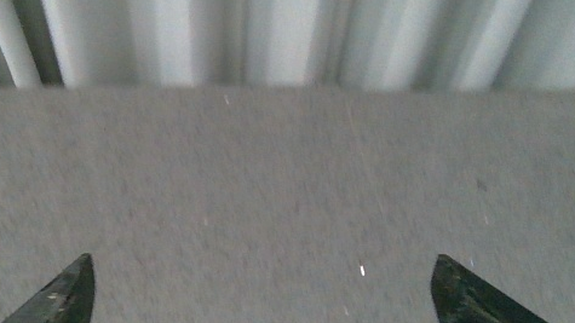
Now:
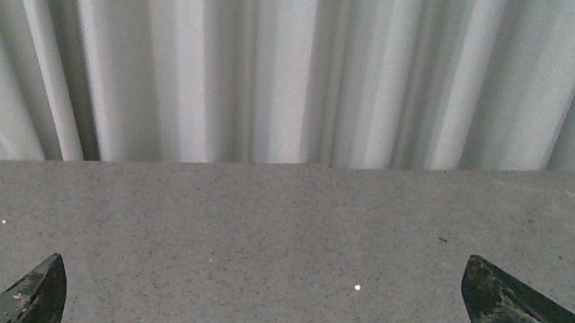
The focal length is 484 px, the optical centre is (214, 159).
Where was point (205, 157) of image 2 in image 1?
[190, 77]
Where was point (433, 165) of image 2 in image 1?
[463, 84]
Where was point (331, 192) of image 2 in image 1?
[345, 124]
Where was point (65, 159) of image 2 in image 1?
[17, 82]
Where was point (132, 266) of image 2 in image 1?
[109, 234]
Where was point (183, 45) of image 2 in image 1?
out of view
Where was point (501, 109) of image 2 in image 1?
[551, 15]
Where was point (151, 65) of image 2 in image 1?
out of view
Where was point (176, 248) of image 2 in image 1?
[161, 206]
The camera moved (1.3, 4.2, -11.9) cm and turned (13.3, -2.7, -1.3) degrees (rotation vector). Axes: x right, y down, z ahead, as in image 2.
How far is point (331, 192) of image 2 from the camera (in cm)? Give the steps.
Same point in image 1: (345, 124)
Lens distortion: small
With the camera's turn undone = (345, 124) rotated by (-13.3, 2.7, 1.3) degrees = (371, 241)
Parallax in y = 241 - 192 = 49 px
Pixels from centre = 241 - 159 = 82 px
Depth = (focal length * move down - pixels from centre * move ahead) / parallax = (484 * 4.2 - 82 * (-11.9)) / 49 = (2032.8 - (-975.8)) / 49 = 3008.6 / 49 = 61.4 cm
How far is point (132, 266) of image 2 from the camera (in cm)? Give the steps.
Same point in image 1: (109, 234)
Lens distortion: small
With the camera's turn undone = (109, 234) rotated by (-13.3, 2.7, 1.3) degrees = (124, 352)
Parallax in y = 352 - 266 = 86 px
Pixels from centre = 352 - 159 = 193 px
Depth = (focal length * move down - pixels from centre * move ahead) / parallax = (484 * 4.2 - 193 * (-11.9)) / 86 = (2032.8 - (-2296.7)) / 86 = 4329.5 / 86 = 50.3 cm
